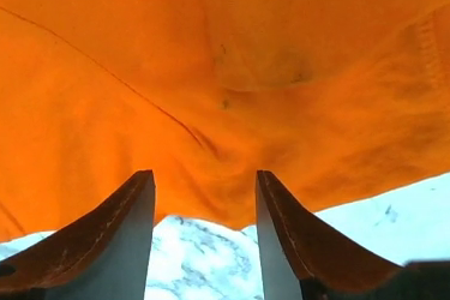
In the left-right direction, the orange fabric at [357, 13] is displaced from the claw by 47 mm to the right.
From the lens, the orange fabric at [357, 13] is about 141 mm away.
